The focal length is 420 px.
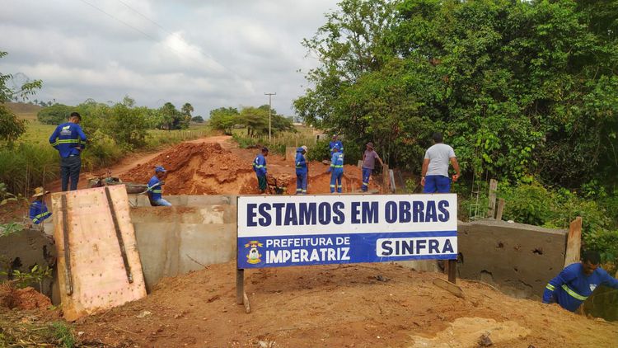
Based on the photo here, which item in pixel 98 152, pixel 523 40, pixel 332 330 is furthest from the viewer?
pixel 98 152

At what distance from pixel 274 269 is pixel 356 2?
794 inches

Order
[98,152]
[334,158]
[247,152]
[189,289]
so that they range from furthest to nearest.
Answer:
[247,152] → [98,152] → [334,158] → [189,289]

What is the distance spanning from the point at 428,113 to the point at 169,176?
34.0ft

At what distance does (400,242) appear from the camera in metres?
5.41

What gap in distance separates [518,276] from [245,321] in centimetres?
484

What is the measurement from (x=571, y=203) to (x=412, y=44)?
10.5 m

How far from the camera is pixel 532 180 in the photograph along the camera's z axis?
13812 mm

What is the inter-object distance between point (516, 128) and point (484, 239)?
8.05m

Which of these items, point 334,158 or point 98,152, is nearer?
point 334,158

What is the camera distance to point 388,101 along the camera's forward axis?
640 inches

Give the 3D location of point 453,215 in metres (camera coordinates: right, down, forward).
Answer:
(1.90, 0.55, 5.56)

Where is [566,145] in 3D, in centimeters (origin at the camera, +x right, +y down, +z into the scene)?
(854, -94, 1399)

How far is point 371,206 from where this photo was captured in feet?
17.6

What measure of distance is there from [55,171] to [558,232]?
52.2 feet

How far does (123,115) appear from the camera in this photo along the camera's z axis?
2361cm

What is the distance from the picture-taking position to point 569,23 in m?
13.6

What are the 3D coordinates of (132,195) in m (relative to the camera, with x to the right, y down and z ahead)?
(-3.98, 0.49, 9.52)

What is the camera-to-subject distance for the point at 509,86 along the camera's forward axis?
14789 millimetres

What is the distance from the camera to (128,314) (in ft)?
16.8

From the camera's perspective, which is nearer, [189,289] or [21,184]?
[189,289]

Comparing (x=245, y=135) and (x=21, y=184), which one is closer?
(x=21, y=184)

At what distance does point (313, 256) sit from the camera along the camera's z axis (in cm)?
518
